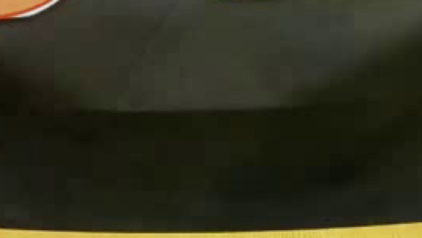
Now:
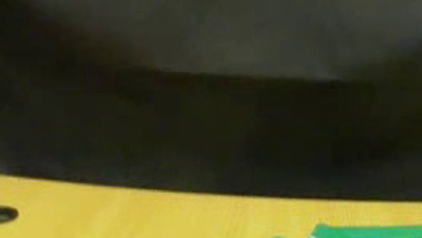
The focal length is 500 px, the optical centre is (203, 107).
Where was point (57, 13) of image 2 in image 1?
out of view
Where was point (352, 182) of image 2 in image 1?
[311, 210]
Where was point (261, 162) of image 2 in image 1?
[214, 196]
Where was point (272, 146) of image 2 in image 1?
[223, 179]
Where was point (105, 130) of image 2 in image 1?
[56, 174]
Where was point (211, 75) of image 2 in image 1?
[152, 112]
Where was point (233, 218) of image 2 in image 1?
out of view
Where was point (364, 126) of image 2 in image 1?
[316, 151]
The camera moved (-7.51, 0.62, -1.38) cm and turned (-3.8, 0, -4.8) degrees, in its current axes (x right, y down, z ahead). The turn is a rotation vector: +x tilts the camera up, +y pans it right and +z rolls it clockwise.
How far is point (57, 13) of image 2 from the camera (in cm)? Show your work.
In image 1: out of view, so can't triangulate
Depth ≈ 65.1 cm
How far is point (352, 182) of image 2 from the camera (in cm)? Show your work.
In image 1: (311, 210)
Lens distortion: too large to triangulate
Depth ≈ 66.7 cm
